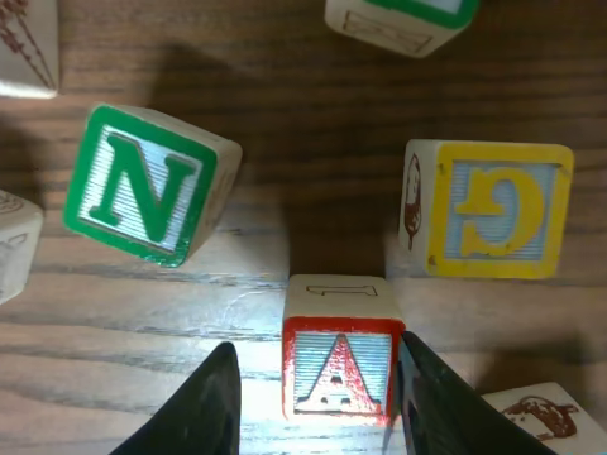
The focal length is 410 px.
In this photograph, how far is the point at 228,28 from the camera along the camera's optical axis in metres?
0.111

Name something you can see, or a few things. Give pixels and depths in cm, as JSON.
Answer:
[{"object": "block", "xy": [339, 370], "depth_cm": 9.7}]

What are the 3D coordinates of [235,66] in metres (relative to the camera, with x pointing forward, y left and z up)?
(0.113, 0.019, 0.045)

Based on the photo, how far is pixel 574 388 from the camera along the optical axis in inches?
5.20

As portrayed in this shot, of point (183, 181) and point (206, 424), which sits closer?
point (206, 424)

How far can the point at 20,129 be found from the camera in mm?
118

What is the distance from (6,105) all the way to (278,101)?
0.256 feet

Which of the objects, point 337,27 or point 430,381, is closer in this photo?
point 430,381

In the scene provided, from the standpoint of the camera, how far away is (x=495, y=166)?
0.287 ft

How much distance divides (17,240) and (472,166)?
0.120m

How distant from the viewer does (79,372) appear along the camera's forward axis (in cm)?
13.5

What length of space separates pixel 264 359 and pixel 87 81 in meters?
0.098

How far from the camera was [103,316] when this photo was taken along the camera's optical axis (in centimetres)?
13.0

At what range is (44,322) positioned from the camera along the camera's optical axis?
0.430 feet

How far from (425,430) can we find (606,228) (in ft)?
0.294

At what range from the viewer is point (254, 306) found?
0.128 meters

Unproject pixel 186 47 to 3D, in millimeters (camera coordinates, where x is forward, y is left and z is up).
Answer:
(113, 32, 50)

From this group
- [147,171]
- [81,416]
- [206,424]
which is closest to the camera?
[206,424]
